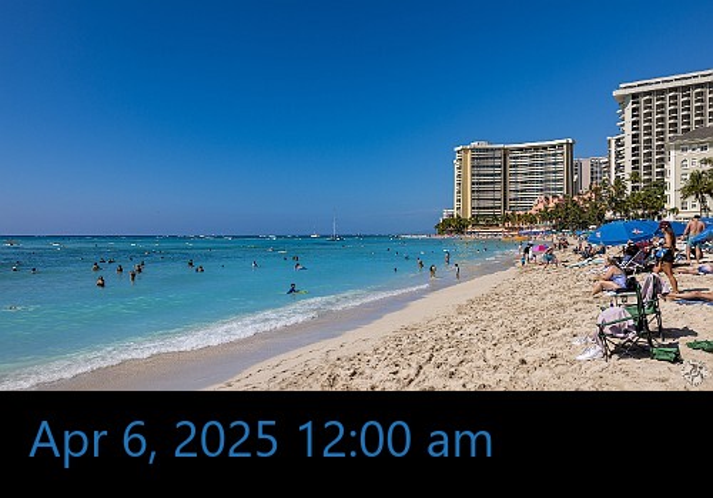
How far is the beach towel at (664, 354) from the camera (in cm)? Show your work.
Edges: (650, 354), (680, 354)
Actual size ≈ 37.2 cm
Size in pixels = 680 - 650 = 30 px
Focal length ≈ 430 px
Depth = focal length · actual size / size in pixels = 430 · 37.2 / 30 = 533.2 cm
